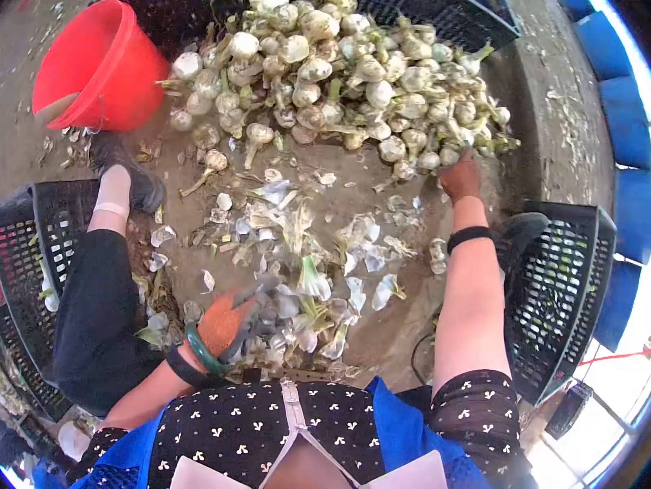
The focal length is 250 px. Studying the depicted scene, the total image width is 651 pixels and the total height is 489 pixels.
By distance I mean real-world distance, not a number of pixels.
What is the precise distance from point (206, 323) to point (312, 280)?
0.246 m

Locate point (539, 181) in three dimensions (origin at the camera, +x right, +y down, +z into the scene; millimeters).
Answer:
(579, -158, 468)

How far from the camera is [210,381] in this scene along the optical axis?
0.260 metres

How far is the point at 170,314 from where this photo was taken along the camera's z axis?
472 mm

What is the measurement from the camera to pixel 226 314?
260 millimetres

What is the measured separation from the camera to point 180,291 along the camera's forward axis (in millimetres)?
470

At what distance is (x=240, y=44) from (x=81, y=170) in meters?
0.516

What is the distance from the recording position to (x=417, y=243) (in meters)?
0.529

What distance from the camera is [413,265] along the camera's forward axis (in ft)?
1.784

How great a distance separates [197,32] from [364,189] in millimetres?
518

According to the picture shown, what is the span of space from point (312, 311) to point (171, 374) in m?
0.301

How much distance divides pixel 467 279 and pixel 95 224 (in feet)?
1.838

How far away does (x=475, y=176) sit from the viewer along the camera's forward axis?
38.9 cm

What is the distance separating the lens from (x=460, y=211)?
35.9cm

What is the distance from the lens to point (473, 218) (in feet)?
1.133

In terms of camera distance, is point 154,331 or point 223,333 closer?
point 223,333

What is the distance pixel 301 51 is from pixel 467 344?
42.1 cm

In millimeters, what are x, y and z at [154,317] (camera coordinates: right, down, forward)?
(-380, 168, 448)

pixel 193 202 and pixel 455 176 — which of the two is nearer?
pixel 455 176

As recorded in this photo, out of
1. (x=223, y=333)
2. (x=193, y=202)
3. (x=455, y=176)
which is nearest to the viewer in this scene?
(x=223, y=333)

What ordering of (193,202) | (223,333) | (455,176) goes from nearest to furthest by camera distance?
(223,333), (455,176), (193,202)

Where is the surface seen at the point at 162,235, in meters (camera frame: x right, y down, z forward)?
(-0.334, -0.017, 0.437)
